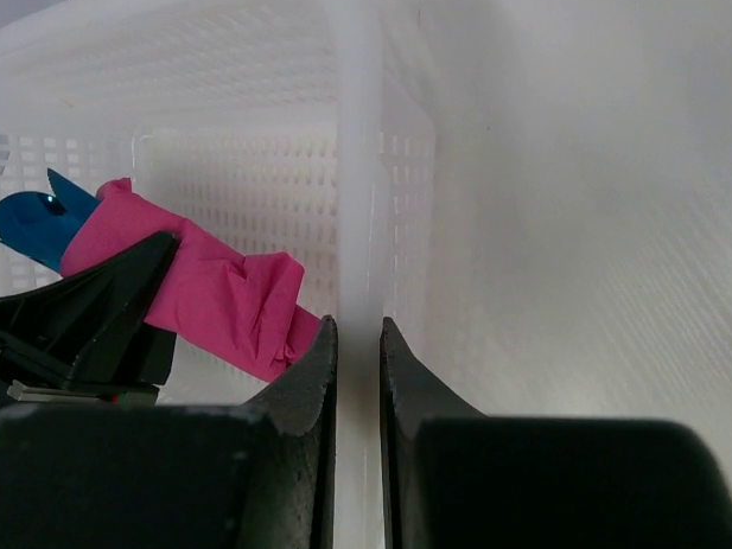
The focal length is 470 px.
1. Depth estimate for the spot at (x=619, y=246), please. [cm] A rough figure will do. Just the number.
19
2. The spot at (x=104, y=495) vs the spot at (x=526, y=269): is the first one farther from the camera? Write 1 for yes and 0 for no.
0
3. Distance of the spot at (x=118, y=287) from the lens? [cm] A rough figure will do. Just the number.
23
